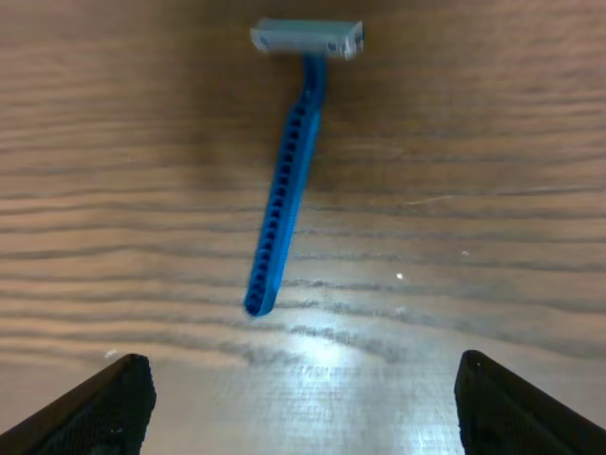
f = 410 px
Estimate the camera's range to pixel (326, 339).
7 in from the camera.

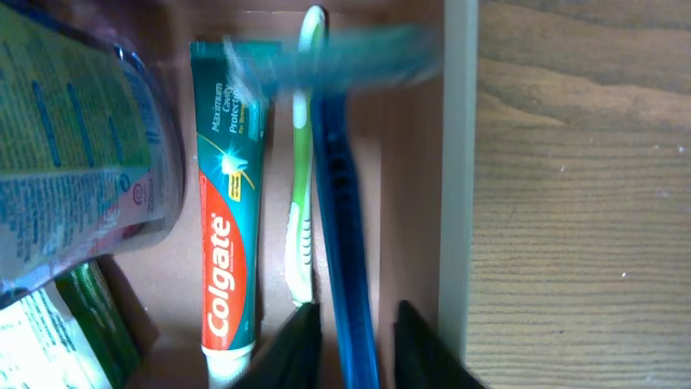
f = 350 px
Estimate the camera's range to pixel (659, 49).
6 in from the camera.

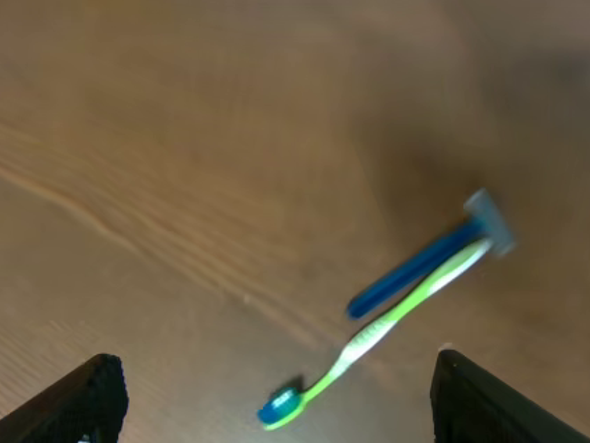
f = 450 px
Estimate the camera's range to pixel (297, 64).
15 in from the camera.

